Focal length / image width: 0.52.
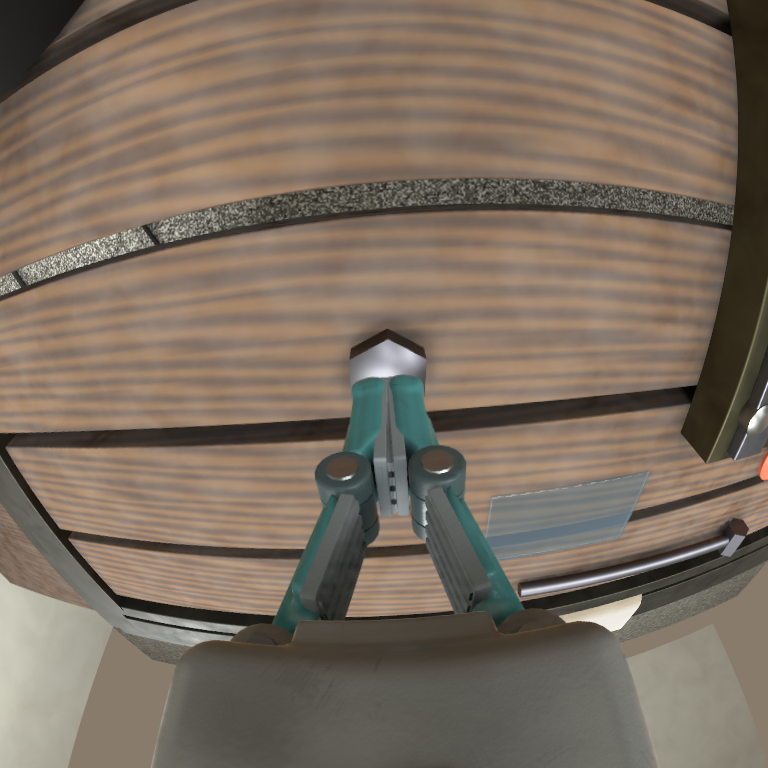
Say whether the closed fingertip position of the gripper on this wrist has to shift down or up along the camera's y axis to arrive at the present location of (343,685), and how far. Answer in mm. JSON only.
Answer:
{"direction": "down", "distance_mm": 26}

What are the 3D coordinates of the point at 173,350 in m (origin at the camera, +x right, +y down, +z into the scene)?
(-0.141, -0.023, 0.242)

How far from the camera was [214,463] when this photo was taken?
0.29 m

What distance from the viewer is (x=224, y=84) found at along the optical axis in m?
0.16

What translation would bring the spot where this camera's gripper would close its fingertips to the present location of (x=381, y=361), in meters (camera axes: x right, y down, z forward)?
(-0.004, -0.027, 0.089)

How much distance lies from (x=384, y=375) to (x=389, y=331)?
0.089ft

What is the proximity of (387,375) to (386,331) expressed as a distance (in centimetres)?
2.7

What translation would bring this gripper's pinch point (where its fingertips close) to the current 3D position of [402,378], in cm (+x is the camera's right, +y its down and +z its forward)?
(0.4, -1.6, 0.1)

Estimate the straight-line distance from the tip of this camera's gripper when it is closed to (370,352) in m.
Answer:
0.10

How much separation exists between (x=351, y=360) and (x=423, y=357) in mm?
42

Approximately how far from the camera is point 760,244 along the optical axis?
0.17m

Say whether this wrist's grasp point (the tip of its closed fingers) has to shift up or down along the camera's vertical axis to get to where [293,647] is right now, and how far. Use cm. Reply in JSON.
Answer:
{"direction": "down", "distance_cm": 2.6}

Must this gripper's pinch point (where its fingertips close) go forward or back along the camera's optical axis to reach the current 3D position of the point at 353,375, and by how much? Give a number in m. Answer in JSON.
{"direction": "forward", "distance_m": 0.098}

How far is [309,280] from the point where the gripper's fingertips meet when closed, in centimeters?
12.2

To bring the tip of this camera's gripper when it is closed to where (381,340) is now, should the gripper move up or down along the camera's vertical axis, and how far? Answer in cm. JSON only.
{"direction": "up", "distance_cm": 3.9}

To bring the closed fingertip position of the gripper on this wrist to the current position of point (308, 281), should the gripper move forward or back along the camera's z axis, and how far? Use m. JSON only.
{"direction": "forward", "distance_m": 0.087}

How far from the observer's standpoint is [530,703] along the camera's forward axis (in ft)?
0.12

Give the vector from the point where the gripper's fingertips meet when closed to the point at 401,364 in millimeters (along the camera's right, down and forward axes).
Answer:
(8, -26, 91)

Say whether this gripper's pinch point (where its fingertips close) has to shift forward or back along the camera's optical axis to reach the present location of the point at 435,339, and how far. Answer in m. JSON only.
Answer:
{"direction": "forward", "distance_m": 0.107}

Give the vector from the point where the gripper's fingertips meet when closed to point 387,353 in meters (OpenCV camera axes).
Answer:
(0.000, -0.032, 0.088)
